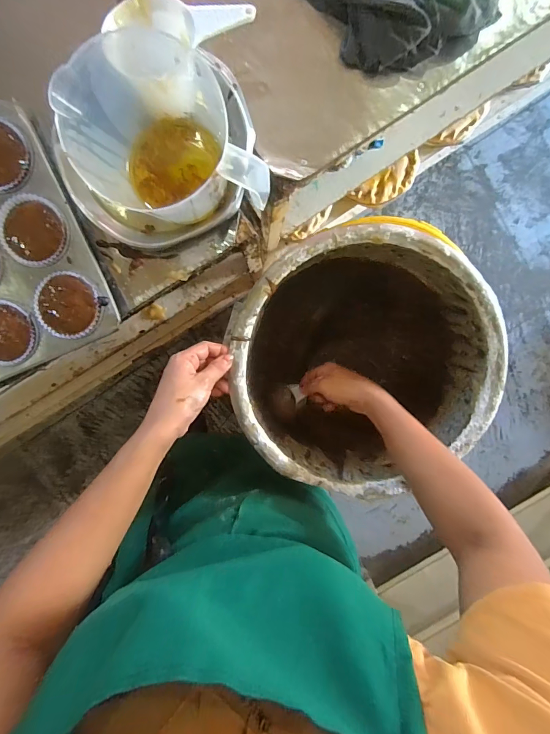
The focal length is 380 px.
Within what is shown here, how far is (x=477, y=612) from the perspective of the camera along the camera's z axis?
0.843ft

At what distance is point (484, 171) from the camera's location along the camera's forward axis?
126.7cm

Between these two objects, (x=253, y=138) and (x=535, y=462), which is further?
(x=535, y=462)

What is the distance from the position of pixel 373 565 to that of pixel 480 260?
117.4 cm

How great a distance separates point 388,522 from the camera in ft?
4.639

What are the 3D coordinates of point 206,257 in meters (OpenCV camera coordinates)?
(-0.079, -0.128, 0.440)

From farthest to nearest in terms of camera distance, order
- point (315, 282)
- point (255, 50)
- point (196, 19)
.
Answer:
1. point (315, 282)
2. point (255, 50)
3. point (196, 19)

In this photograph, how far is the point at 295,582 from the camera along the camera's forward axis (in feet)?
0.837

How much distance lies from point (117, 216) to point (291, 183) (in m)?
0.198

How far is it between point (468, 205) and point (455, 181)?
0.297 ft

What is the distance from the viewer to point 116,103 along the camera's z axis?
13.67 inches

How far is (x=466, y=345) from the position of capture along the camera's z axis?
1.805ft

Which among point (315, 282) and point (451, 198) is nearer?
point (315, 282)

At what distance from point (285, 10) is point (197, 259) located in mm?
274

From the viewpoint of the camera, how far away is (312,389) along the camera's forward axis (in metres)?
0.570

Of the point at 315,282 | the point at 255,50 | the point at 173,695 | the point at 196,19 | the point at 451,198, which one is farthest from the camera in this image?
the point at 451,198

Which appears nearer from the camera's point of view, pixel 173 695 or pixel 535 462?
pixel 173 695

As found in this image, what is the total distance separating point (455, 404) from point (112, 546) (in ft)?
1.564

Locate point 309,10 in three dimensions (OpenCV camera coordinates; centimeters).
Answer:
(3.7, -37.7, 40.0)

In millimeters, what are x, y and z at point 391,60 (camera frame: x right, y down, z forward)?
(123, -325, 402)

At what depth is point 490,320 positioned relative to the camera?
1.564ft

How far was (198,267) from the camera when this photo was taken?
442 mm

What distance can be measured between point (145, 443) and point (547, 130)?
5.335 ft
